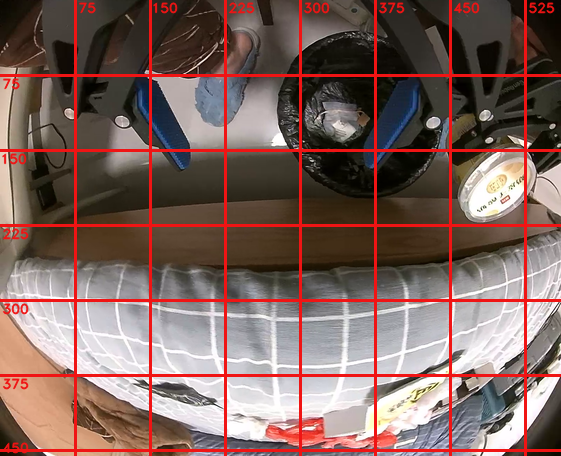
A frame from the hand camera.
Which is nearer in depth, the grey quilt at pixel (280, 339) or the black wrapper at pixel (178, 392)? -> The grey quilt
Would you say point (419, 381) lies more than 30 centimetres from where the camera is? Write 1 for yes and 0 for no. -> 0
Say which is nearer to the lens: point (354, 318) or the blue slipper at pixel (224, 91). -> Point (354, 318)
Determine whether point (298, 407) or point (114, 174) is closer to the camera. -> Point (298, 407)
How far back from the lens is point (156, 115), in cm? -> About 6.8 centimetres
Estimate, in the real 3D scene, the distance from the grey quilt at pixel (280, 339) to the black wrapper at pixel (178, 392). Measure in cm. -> About 15.8 centimetres
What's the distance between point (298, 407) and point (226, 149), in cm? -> About 57.4 centimetres
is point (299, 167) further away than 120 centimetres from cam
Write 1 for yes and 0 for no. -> 0
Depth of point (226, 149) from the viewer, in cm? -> About 55.1 centimetres
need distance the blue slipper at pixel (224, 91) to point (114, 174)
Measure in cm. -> About 48.9 centimetres
